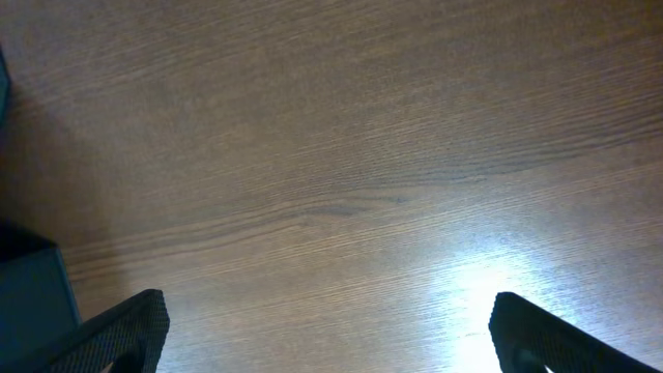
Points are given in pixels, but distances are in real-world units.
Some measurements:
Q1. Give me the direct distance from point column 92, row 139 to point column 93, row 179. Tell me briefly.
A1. approx 0.040 m

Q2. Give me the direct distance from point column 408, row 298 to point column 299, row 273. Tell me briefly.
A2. approx 0.112 m

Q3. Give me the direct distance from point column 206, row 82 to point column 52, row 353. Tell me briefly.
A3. approx 0.290 m

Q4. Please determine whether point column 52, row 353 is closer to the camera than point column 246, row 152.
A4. yes

